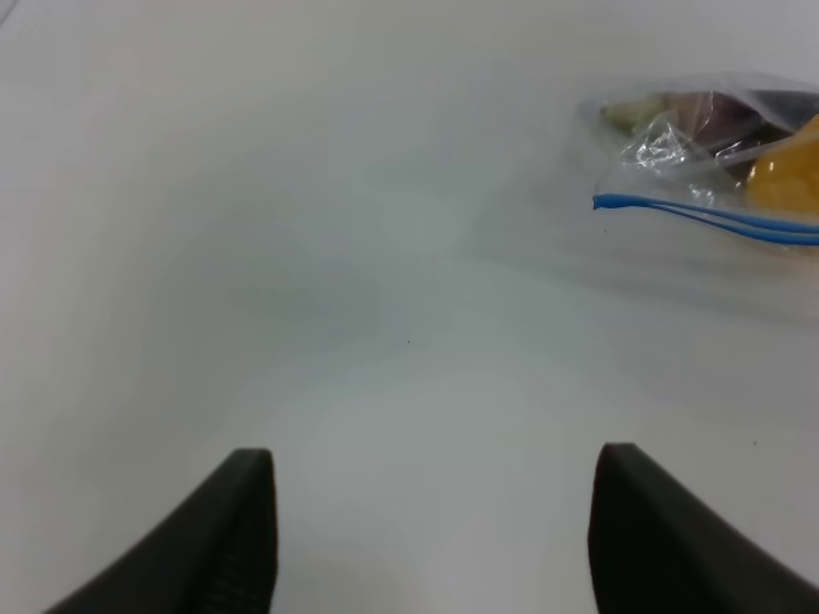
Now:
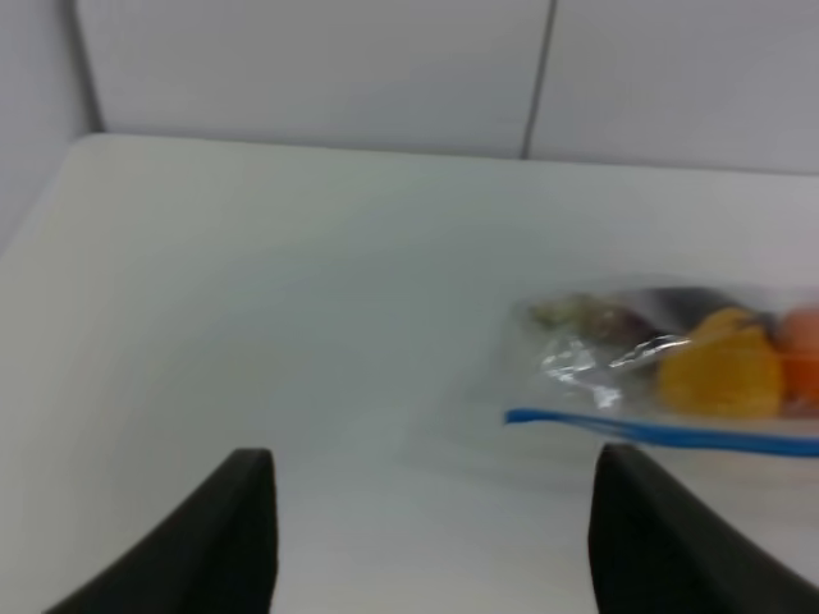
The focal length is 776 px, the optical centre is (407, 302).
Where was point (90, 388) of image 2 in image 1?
[122, 131]
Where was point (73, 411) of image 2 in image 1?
[104, 152]
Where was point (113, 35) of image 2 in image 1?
out of view
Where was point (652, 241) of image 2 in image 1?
[751, 46]
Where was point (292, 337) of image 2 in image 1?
[342, 105]
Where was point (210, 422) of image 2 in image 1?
[250, 180]
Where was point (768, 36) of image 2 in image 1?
out of view
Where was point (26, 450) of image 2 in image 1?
[52, 185]
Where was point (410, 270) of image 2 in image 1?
[477, 50]
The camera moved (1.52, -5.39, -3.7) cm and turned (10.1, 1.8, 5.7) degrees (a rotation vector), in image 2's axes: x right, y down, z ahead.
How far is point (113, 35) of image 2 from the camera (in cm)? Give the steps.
Match in image 1: out of view, so can't triangulate
Estimated depth ≈ 65.7 cm
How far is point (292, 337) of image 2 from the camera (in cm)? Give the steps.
Match in image 1: (342, 105)
Lens distortion: small
Without the rotation = (342, 105) rotated by (-10.1, -1.8, -5.7) degrees = (307, 254)
Parallax in y = 254 − 337 = -83 px
Pixels from centre = 254 − 302 = -48 px
Depth = (focal length × move down − pixels from centre × move ahead) / parallax = (776 × (-5.39) − (-48) × (-3.7)) / (-83) = (-4182.64 − 177.6) / (-83) = -4360.24 / (-83) = 52.5 cm
